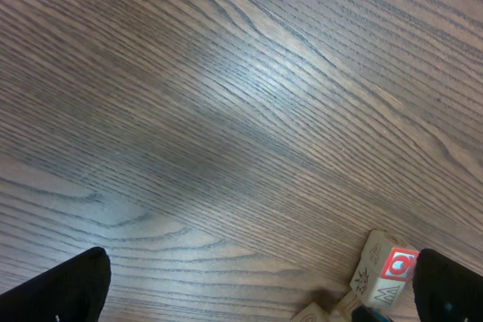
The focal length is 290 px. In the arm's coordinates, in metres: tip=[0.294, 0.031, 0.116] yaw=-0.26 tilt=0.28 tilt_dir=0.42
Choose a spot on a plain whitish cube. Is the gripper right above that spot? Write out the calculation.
Plain whitish cube: at (377, 290)
Spot straight below the gripper: (219, 160)
Error right in the image ≈ 0.127 m
Error up in the image ≈ -0.113 m
Image right, in the arm's axes = (cos(yaw), sin(yaw)) = (cos(-0.26), sin(-0.26)) = (0.966, -0.257)
Image up, in the arm's axes = (-sin(yaw), cos(yaw)) = (0.257, 0.966)
Move = error right × image right + error up × image up = 0.127 × (0.966, -0.257) + (-0.113) × (0.257, 0.966) = (0.094, -0.142) m
Target = tip + move = (0.294, 0.031) + (0.094, -0.142) = (0.388, -0.111) m
Distance to move = √(0.094² + (-0.142)²) = 0.170 m
Lined up (within 0.02 m)? 0.170 ≥ 0.02, so no
